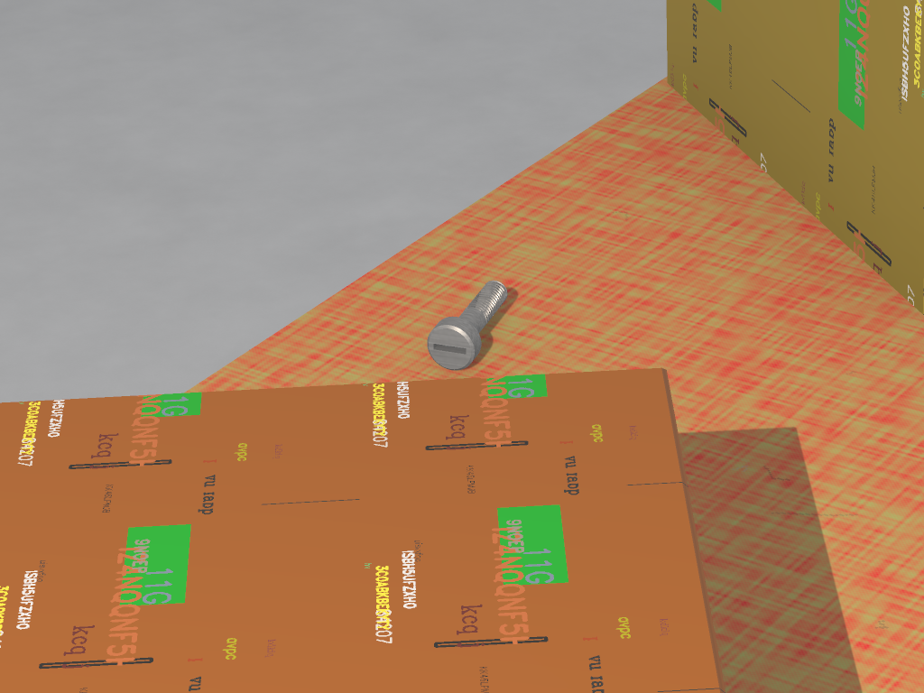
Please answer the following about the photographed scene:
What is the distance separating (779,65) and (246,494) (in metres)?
0.237

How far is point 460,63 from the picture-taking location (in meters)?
2.267

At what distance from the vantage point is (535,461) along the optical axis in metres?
0.454

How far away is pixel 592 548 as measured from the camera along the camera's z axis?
0.433m

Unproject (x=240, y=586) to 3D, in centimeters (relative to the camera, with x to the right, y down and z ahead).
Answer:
(-2.9, 3.2, 42.8)

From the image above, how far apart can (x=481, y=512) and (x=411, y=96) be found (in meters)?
1.790

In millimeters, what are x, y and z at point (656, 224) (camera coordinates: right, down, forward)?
(39, -25, 653)

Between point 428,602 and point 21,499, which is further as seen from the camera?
point 21,499

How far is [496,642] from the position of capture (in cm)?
41.4

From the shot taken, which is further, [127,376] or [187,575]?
[127,376]

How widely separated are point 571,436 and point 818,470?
115 millimetres

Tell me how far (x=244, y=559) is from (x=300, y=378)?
17.0cm

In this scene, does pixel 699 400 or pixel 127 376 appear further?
pixel 127 376

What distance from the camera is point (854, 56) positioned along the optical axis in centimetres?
61.8

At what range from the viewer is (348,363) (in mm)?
607

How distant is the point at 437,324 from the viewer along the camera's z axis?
60.2 cm

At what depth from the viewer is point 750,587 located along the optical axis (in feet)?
1.747
